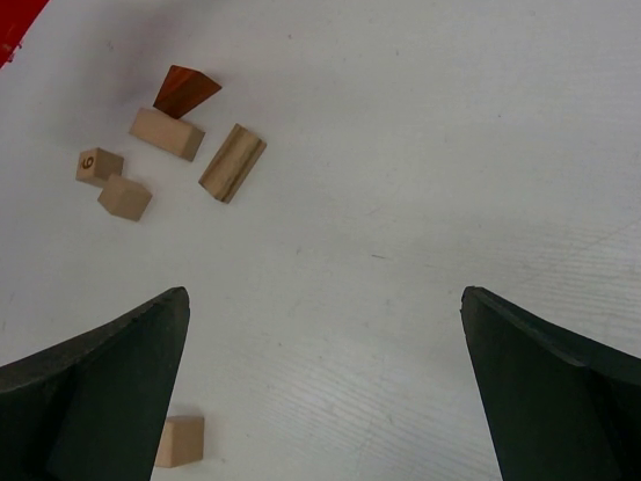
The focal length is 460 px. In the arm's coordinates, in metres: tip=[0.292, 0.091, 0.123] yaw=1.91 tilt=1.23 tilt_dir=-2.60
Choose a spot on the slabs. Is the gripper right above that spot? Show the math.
Slabs: pixel (166, 132)
Going straight down, the gripper lands at: (448, 324)
Gap right in the picture ≈ -0.239 m
Gap up in the picture ≈ 0.183 m
Picture right, in the arm's axes = (cos(yaw), sin(yaw)) = (cos(1.91), sin(1.91)) = (-0.333, 0.943)
Picture up, in the arm's axes = (-sin(yaw), cos(yaw)) = (-0.943, -0.333)
Move = gap right × picture right + gap up × picture up = -0.239 × (-0.333, 0.943) + 0.183 × (-0.943, -0.333) = (-0.093, -0.286) m
New position = tip + move = (0.292, 0.091) + (-0.093, -0.286) = (0.199, -0.195) m
Distance to move = √((-0.093)² + (-0.286)²) = 0.301 m
Lined up (within 0.02 m)? 0.301 ≥ 0.02, so no
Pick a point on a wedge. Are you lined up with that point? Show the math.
Wedge: pixel (186, 89)
Going straight down, the gripper lands at: (448, 324)
Gap right in the picture ≈ -0.209 m
Gap up in the picture ≈ 0.213 m
Picture right, in the arm's axes = (cos(yaw), sin(yaw)) = (cos(1.91), sin(1.91)) = (-0.333, 0.943)
Picture up, in the arm's axes = (-sin(yaw), cos(yaw)) = (-0.943, -0.333)
Move = gap right × picture right + gap up × picture up = -0.209 × (-0.333, 0.943) + 0.213 × (-0.943, -0.333) = (-0.131, -0.268) m
New position = tip + move = (0.292, 0.091) + (-0.131, -0.268) = (0.161, -0.177) m
Distance to move = √((-0.131)² + (-0.268)²) = 0.298 m
Lined up (within 0.02 m)? 0.298 ≥ 0.02, so no
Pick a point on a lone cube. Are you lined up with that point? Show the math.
Lone cube: pixel (182, 443)
Going straight down, the gripper lands at: (448, 324)
Gap right in the picture ≈ -0.188 m
Gap up in the picture ≈ -0.074 m
Picture right, in the arm's axes = (cos(yaw), sin(yaw)) = (cos(1.91), sin(1.91)) = (-0.333, 0.943)
Picture up, in the arm's axes = (-sin(yaw), cos(yaw)) = (-0.943, -0.333)
Move = gap right × picture right + gap up × picture up = -0.188 × (-0.333, 0.943) + (-0.074) × (-0.943, -0.333) = (0.132, -0.153) m
New position = tip + move = (0.292, 0.091) + (0.132, -0.153) = (0.424, -0.062) m
Distance to move = √(0.132² + (-0.153)²) = 0.202 m
Lined up (within 0.02 m)? 0.202 ≥ 0.02, so no
